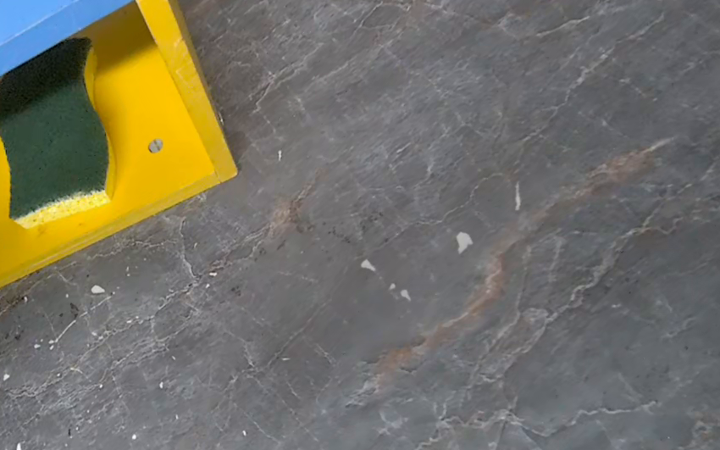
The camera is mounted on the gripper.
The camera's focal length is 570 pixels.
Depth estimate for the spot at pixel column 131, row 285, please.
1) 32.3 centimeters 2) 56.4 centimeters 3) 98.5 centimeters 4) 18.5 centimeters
1

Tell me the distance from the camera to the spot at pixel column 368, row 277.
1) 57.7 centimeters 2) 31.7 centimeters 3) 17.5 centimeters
2

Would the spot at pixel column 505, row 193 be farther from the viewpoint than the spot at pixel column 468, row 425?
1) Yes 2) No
1

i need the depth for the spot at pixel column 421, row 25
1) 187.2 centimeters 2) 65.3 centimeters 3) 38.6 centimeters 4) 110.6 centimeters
3

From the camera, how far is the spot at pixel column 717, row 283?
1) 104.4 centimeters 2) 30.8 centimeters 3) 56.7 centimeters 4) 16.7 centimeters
2

